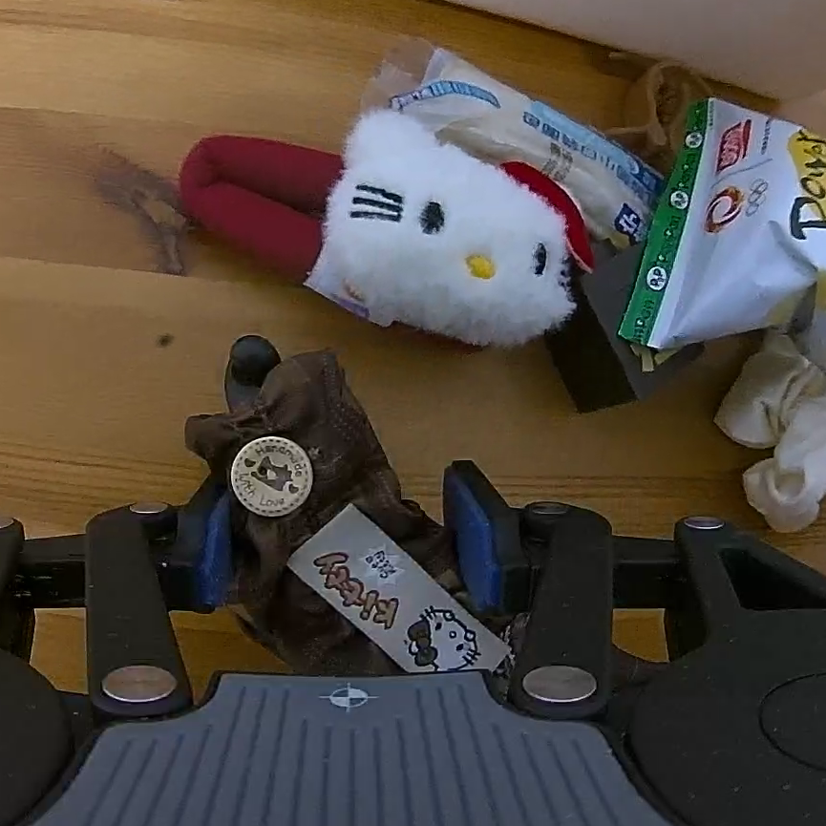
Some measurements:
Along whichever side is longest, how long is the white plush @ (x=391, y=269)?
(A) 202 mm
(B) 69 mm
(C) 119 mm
B
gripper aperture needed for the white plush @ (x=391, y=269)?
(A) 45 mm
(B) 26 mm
A
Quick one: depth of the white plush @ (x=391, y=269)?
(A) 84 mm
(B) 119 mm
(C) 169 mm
C
